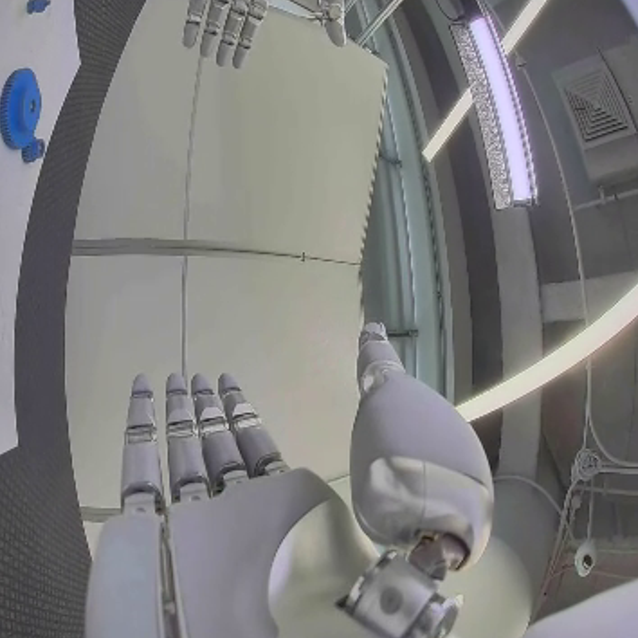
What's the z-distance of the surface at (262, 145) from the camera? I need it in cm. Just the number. 98.9
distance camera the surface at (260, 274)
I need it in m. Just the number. 1.087
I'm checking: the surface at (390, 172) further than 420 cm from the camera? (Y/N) N
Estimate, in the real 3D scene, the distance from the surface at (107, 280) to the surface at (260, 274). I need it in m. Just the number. 0.670
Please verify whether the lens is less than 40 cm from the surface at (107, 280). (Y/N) N
